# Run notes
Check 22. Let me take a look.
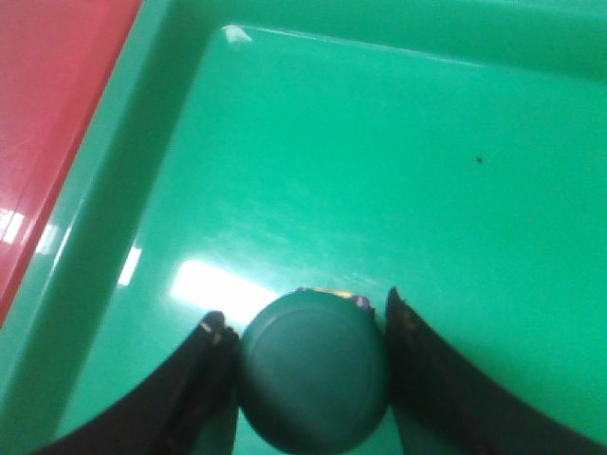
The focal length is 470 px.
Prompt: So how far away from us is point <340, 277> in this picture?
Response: 0.203 m

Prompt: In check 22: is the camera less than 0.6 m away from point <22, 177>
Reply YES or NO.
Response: YES

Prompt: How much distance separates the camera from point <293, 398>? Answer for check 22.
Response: 0.097 m

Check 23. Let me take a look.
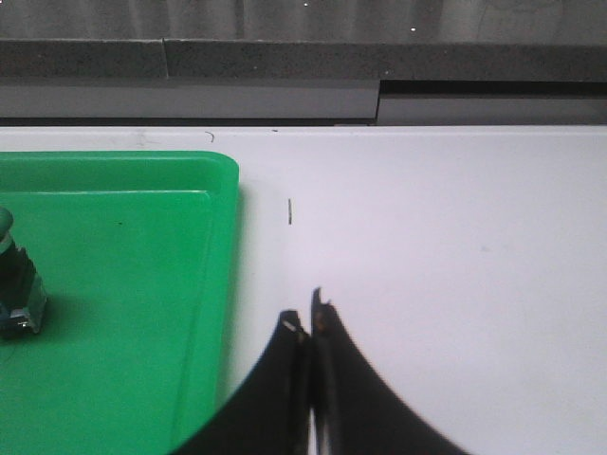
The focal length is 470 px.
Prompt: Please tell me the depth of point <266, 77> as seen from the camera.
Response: 0.489 m

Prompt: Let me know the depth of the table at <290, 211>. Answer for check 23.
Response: 0.396 m

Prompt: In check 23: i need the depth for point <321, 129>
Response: 0.525 m

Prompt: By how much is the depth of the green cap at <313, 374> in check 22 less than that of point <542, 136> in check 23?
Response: 0.419 m

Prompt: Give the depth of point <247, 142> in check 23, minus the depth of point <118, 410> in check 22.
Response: 0.424 m

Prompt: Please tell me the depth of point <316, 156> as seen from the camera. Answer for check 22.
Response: 0.220 m

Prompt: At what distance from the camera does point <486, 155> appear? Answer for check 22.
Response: 0.208 m

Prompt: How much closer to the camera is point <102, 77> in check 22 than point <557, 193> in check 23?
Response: 0.205 m

